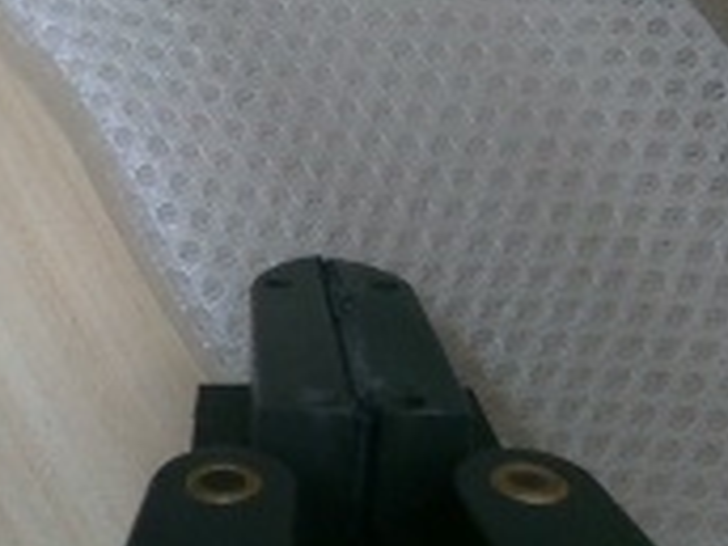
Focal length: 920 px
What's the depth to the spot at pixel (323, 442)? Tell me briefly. About 0.07 m from the camera.
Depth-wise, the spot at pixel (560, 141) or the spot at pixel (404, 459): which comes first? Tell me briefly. Closer: the spot at pixel (404, 459)
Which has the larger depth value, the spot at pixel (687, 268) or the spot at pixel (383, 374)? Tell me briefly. The spot at pixel (687, 268) is farther.
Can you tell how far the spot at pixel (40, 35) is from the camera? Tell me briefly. 0.11 m or so.
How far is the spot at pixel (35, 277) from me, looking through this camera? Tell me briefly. Looks like 0.11 m.
